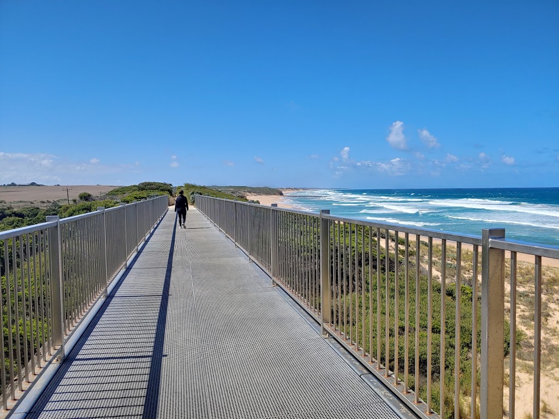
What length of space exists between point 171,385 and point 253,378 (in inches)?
26.0

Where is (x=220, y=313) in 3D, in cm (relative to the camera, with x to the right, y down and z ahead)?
(-75, 133, 512)

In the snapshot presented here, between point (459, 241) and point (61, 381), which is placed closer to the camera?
point (459, 241)

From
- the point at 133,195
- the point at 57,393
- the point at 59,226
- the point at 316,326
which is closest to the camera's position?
the point at 57,393

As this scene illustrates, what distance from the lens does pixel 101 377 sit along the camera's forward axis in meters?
3.38

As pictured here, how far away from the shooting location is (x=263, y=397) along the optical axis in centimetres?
304

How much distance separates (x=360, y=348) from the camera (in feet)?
12.3

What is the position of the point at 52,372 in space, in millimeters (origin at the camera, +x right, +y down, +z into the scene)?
(-1924, 1387, 3420)

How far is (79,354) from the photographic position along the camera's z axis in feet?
12.7

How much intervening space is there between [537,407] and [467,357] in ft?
15.1

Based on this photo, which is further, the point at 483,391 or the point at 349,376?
the point at 349,376

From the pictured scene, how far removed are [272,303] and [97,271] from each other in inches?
95.6

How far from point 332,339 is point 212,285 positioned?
296 cm

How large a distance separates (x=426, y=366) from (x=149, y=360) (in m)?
3.87

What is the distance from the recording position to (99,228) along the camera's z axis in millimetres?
5805

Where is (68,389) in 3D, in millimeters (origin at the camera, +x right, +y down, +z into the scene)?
(-1656, 1416, 3164)

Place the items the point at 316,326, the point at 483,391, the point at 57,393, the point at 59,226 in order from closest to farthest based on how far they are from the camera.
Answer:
the point at 483,391 < the point at 57,393 < the point at 59,226 < the point at 316,326

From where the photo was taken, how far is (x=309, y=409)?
2.87 meters

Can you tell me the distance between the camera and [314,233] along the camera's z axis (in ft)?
15.0

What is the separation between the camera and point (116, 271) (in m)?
7.08

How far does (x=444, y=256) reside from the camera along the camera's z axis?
2.34 meters

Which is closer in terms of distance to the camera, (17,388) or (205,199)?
(17,388)

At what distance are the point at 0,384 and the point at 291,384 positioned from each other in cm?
225
